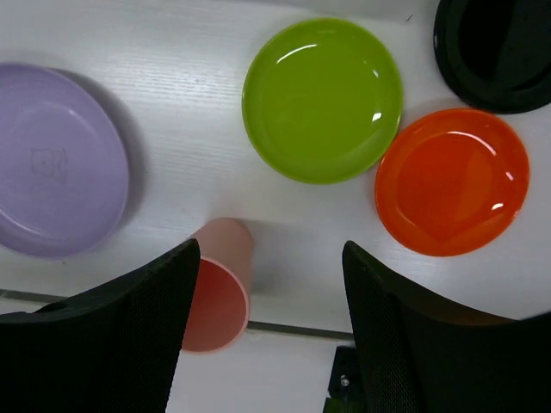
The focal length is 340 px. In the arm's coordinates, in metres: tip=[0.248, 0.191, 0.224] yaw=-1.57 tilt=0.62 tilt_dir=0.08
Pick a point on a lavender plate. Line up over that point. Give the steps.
Lavender plate: at (64, 163)
Where the gripper would land: (290, 174)
Error right in the image: about -0.241 m
Error up in the image: about 0.010 m
Image right, in the arm's axes = (cos(yaw), sin(yaw)) = (cos(-1.57), sin(-1.57)) = (0.001, -1.000)
Image up, in the arm's axes = (-sin(yaw), cos(yaw)) = (1.000, 0.001)
Move = error right * image right + error up * image up = -0.241 * (0.001, -1.000) + 0.010 * (1.000, 0.001) = (0.010, 0.241) m
New position = tip + move = (0.248, 0.191) + (0.010, 0.241) = (0.258, 0.432) m
Distance to move = sqrt(0.010^2 + 0.241^2) = 0.241 m
Lined up before the move (within 0.02 m)? 0.241 >= 0.02, so no
